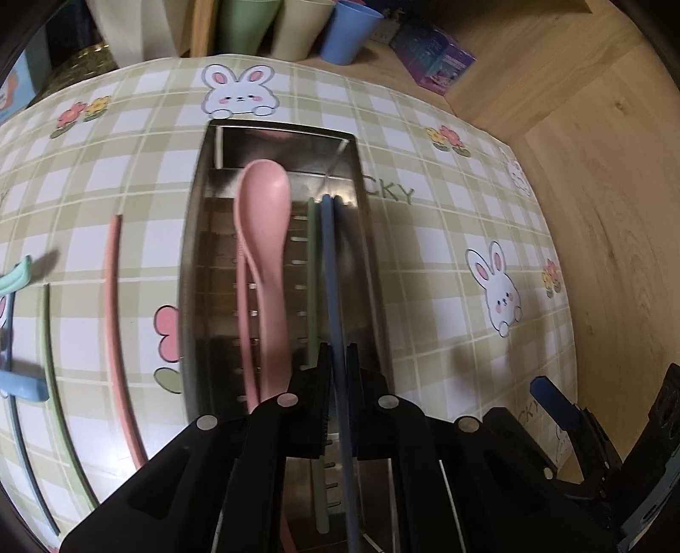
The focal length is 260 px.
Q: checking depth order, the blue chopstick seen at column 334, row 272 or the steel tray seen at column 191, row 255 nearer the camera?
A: the steel tray
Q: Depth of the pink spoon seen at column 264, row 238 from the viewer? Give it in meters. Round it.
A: 0.15 m
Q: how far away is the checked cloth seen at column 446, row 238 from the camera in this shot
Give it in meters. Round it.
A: 0.22 m
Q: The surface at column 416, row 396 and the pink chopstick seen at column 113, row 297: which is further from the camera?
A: the surface at column 416, row 396
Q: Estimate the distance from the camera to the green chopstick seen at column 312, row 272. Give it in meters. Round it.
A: 0.16 m
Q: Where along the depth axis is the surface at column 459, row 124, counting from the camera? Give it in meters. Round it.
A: 0.32 m
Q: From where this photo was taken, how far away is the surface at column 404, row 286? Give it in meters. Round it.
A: 0.19 m
